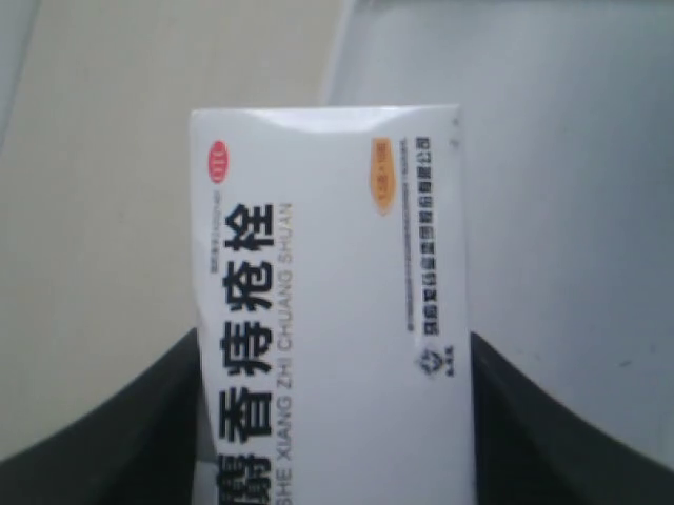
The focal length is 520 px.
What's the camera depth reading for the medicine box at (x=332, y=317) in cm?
The depth is 9.3 centimetres.

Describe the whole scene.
A white box printed with black Chinese characters and smaller lettering fills the middle of the view, with a red oval mark and an orange oval mark near its top. Dark, blurry gripper fingers are on either side of it. The background is out of focus, with a beige area on the left and a pale grey area on the right.

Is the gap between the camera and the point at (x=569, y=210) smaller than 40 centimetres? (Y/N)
Y

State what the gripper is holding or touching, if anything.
It appears to be holding a white box with Chinese writing between its dark fingers.

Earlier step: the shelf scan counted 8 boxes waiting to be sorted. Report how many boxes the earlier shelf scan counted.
8 boxes

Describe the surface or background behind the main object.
The background is a blurry mix of a plain beige area and a pale grey area.

